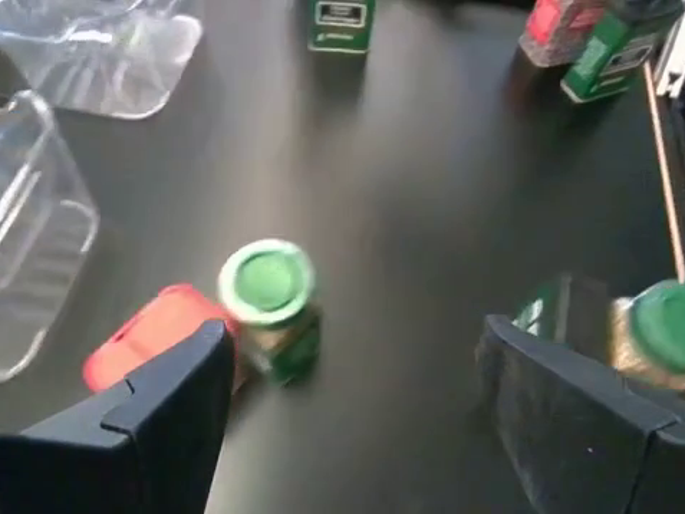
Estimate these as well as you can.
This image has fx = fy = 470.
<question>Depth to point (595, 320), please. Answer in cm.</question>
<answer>Depth: 24.5cm.</answer>
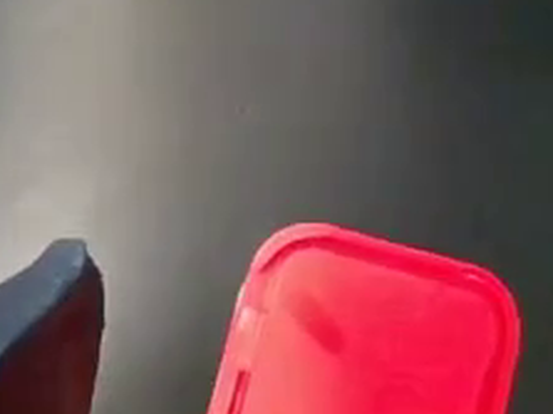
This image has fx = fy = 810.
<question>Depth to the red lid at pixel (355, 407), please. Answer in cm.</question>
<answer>Depth: 13.4cm.</answer>
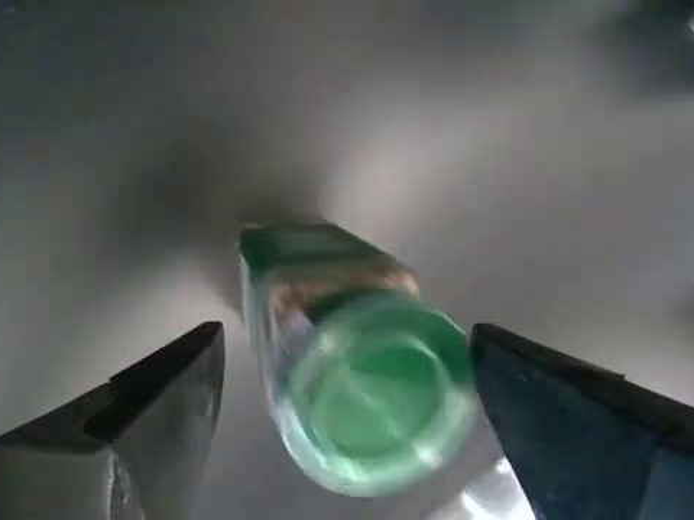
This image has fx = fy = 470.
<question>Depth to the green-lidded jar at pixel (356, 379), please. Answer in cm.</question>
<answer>Depth: 9.7cm.</answer>
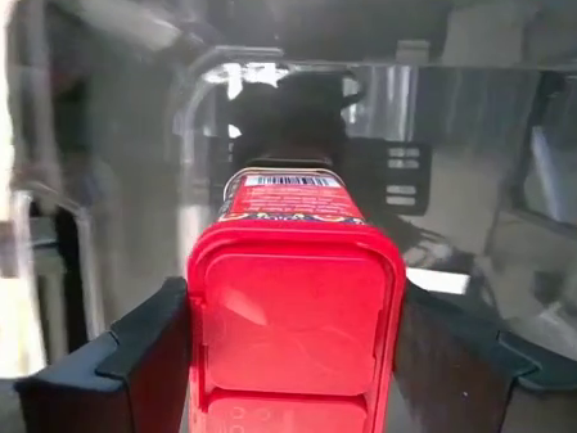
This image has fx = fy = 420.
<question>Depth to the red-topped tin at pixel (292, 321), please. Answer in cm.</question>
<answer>Depth: 8.5cm.</answer>
